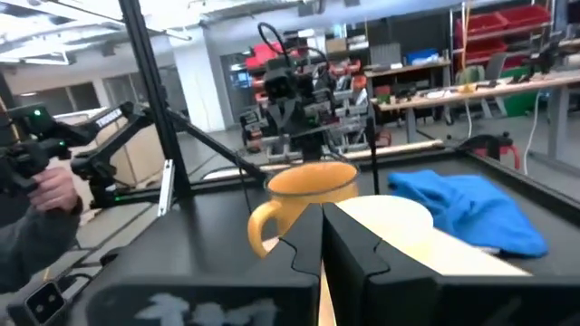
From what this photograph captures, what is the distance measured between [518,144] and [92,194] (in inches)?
120.01

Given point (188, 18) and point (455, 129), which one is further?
point (188, 18)

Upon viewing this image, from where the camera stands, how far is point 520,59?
3049mm

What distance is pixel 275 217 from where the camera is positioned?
0.311 m

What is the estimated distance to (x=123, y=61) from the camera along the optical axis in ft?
14.077

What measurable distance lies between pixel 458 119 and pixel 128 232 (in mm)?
3632

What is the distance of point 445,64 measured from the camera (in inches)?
135.35

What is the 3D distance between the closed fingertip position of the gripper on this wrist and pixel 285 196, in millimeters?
187

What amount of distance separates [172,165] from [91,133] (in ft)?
0.673

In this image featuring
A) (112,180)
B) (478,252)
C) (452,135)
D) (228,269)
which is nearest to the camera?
(478,252)

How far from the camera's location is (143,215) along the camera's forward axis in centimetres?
292.6

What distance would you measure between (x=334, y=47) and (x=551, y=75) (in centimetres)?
154.1

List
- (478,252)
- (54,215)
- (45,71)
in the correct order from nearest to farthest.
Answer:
(478,252)
(54,215)
(45,71)

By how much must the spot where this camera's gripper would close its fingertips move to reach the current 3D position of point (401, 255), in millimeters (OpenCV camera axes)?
(14, 2, -44)

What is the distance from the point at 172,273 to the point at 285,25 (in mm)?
4518

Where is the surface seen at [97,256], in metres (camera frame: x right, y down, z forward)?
(-1.525, 0.723, 2.250)

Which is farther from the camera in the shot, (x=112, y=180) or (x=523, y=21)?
(x=523, y=21)

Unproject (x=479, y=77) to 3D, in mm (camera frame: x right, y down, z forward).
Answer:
(1762, -817, 2743)

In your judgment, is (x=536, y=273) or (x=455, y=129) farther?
(x=455, y=129)

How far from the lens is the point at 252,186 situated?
739mm

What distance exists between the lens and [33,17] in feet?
12.812

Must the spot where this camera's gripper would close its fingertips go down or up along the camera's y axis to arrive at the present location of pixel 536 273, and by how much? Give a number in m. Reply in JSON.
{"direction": "down", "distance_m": 0.105}

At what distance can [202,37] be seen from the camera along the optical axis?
4.622 metres

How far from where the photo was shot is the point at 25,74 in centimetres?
391.5

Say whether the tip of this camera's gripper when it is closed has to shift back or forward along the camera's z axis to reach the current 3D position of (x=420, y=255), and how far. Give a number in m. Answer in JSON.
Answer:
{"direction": "forward", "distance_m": 0.090}

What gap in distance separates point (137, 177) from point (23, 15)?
8.965ft

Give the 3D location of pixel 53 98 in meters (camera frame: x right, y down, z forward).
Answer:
(-3.330, -0.910, 4.015)
